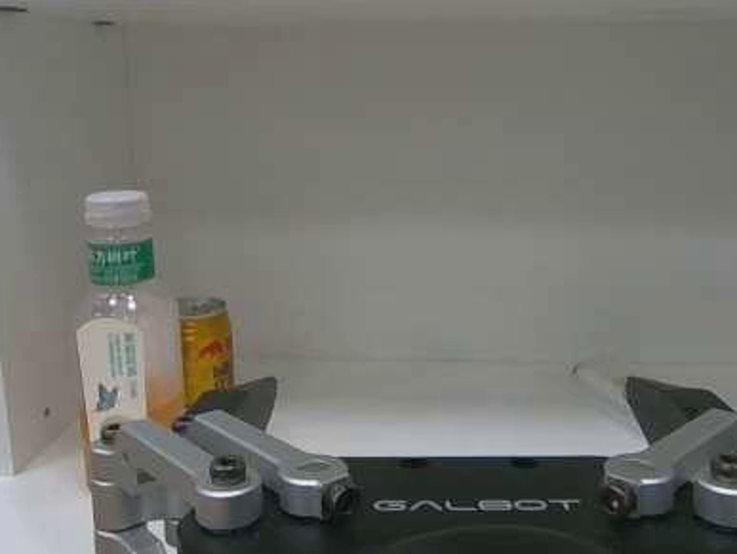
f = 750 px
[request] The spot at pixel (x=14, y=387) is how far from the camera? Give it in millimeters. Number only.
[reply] 554
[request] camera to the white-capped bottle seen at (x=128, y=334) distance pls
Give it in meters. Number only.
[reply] 0.492
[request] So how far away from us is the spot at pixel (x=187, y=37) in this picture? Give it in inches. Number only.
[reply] 27.4
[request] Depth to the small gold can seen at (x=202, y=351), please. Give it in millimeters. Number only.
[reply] 620
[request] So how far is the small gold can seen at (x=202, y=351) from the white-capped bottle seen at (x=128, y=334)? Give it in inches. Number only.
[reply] 5.2
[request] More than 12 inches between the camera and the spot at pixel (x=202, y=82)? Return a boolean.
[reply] true
